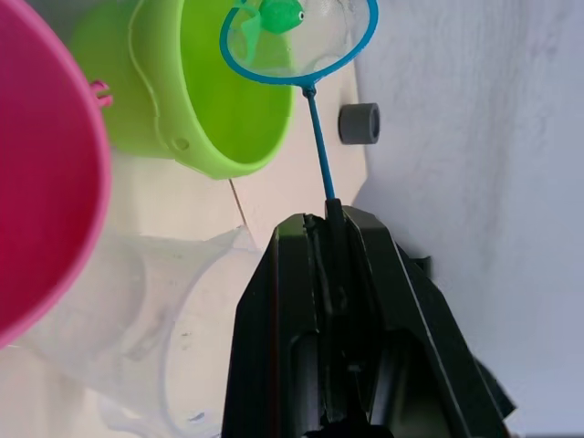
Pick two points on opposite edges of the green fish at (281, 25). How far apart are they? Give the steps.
Real size ≈ 2.8 cm
Opposite edges: (243, 33), (302, 21)
Size in the image = √((302 − 243)² + (33 − 21)²) = 60 px
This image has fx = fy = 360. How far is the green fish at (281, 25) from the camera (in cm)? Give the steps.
Depth = focal length × real size ÷ size in the image = 360 × 2.8 ÷ 60 = 16.8 cm
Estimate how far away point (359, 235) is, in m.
0.07
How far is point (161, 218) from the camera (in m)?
0.25
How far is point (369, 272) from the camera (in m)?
0.06
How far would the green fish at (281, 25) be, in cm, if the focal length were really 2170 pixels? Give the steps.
Depth = focal length × real size ÷ size in the image = 2170 × 2.8 ÷ 60 = 101.3 cm
